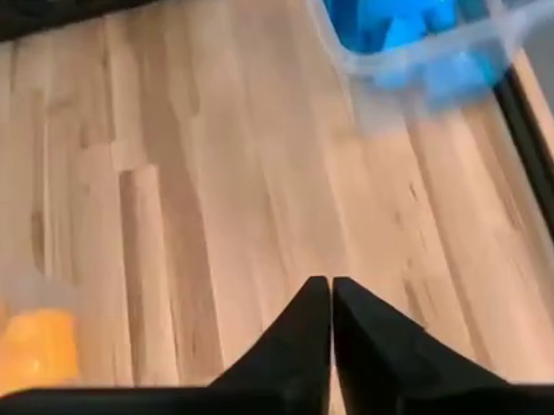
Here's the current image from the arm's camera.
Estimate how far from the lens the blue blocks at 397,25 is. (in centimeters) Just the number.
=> 45.4
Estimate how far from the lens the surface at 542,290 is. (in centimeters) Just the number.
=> 38.3
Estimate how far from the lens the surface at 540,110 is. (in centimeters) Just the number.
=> 42.3
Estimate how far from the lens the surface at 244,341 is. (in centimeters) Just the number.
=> 41.4
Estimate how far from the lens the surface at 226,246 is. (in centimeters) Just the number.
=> 44.6
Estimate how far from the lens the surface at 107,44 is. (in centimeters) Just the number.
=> 55.4
